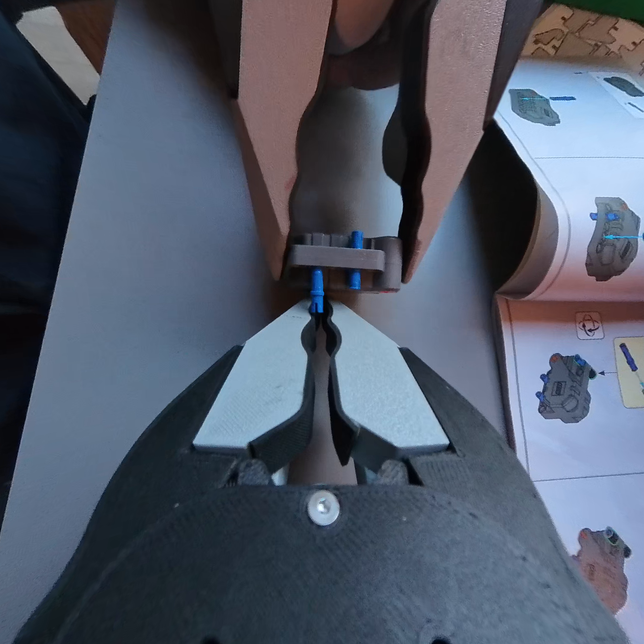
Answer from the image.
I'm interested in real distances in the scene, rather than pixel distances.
[INFO] the spot at <626, 499> → the spot at <590, 237> length: 14cm
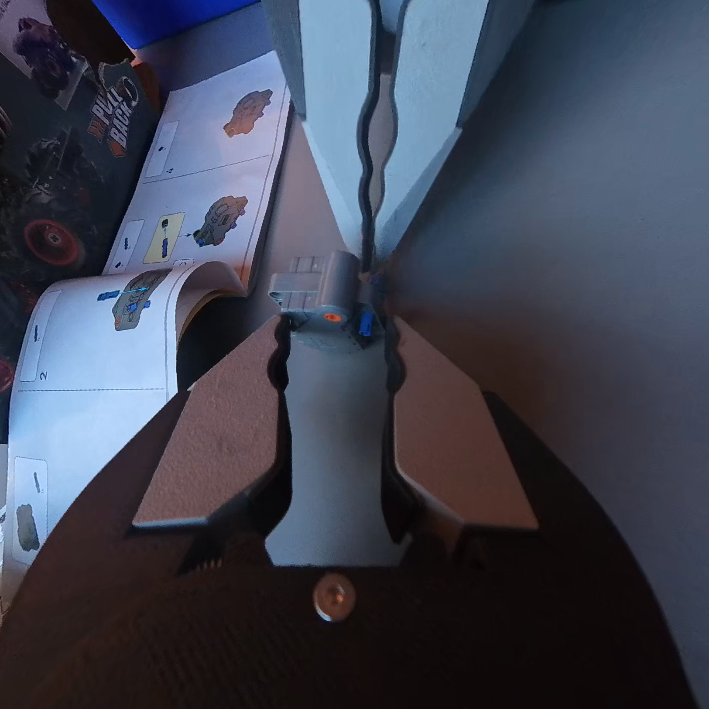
[INFO] the spot at <404, 523> → the spot at <585, 94> length: 21cm
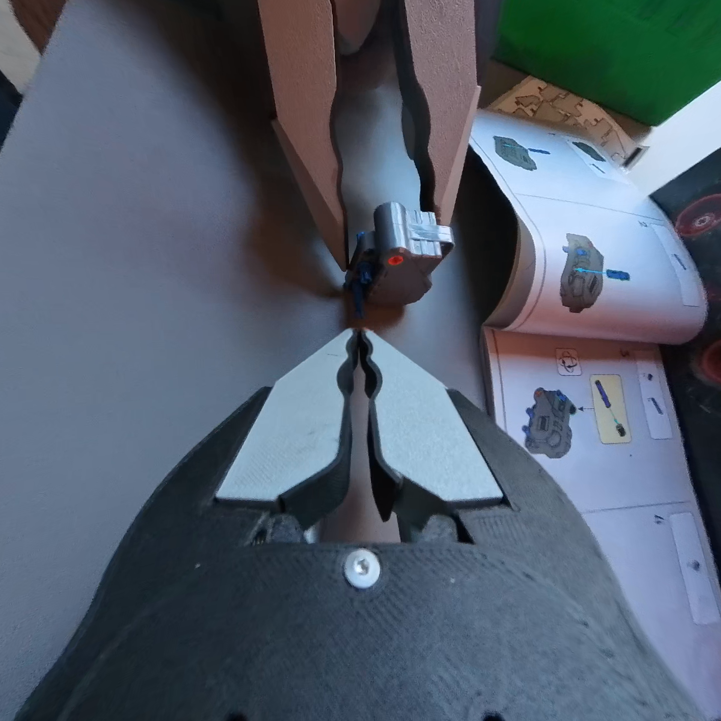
[INFO] the spot at <459, 364> → the spot at <141, 137> length: 21cm
